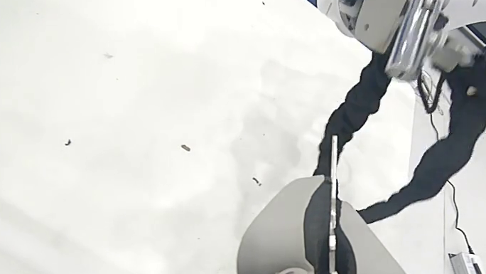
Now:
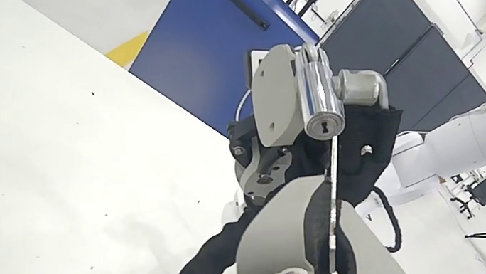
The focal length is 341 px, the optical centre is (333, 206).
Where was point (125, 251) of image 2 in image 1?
[286, 130]
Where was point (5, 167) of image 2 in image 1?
[203, 54]
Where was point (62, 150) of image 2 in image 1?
[242, 47]
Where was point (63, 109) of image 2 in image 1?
[242, 15]
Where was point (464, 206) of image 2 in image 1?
out of view
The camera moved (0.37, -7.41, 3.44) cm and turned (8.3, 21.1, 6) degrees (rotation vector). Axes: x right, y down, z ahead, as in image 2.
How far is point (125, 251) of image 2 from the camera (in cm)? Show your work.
In image 1: (286, 130)
Lens distortion: small
Without the rotation = (286, 130) rotated by (-8.3, -21.1, -6) degrees = (141, 187)
Shift in y = 187 - 251 = -64 px
Pixels from centre = 187 - 206 = -19 px
Depth = (focal length × move down - pixels from centre × move ahead) / shift = (341 × (-7.41) - (-19) × 3.44) / (-64) = (-2526.81 - (-65.36)) / (-64) = -2461.45 / (-64) = 38.5 cm
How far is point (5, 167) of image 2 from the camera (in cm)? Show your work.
In image 1: (203, 54)
Lens distortion: too large to triangulate
Depth by eye ≈ 34.1 cm
